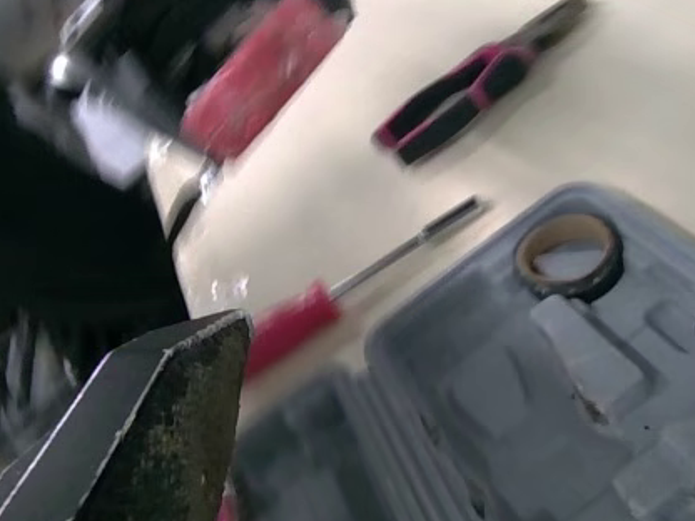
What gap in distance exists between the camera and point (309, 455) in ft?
0.856

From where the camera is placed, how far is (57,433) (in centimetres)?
6.5

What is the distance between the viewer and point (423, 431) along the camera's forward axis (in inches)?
9.05

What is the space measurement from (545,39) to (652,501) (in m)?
0.289

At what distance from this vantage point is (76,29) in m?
0.235

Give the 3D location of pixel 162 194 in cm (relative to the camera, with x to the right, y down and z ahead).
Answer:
(-15.1, -5.4, 56.1)

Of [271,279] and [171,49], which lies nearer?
[171,49]

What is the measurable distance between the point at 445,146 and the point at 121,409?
330 millimetres

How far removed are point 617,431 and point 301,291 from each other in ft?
0.654

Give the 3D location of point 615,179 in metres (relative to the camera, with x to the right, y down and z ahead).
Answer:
(0.119, -0.036, 0.281)

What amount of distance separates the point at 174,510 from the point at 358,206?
0.319 m

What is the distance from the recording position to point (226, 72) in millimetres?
172

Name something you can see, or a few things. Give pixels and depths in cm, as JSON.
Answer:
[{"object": "pliers", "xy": [481, 77], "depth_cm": 37.3}, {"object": "tape roll", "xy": [572, 251], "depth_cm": 25.5}]

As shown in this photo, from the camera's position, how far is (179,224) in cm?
49.7

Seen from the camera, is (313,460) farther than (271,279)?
No

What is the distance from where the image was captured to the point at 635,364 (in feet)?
0.673

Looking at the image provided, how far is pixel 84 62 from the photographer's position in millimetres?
236

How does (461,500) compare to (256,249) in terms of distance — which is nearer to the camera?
(461,500)
